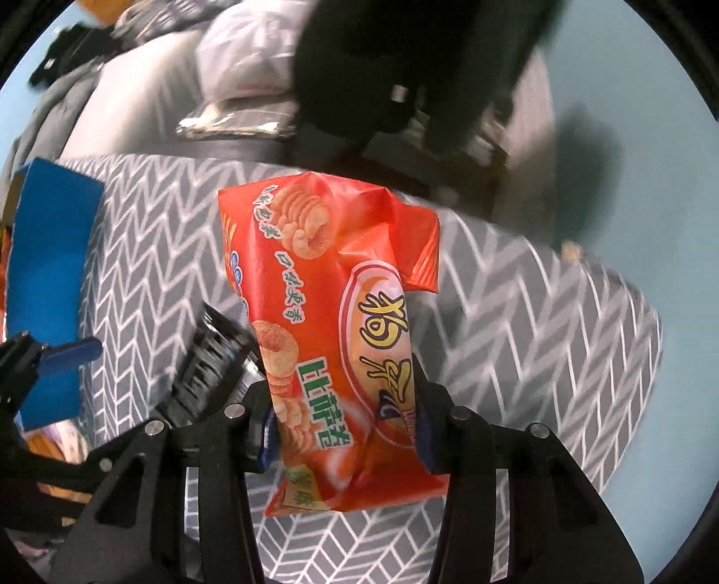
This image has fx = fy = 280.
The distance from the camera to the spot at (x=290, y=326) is 8.3 cm.
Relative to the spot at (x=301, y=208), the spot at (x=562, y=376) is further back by 5.2 cm.
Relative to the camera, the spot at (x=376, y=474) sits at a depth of 8.3 cm.
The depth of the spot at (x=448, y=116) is 28.1 cm.
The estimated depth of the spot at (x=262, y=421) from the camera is 7.6 cm.
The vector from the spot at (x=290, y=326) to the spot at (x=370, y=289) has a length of 2.7 cm.
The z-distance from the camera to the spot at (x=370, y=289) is 8.6 cm.
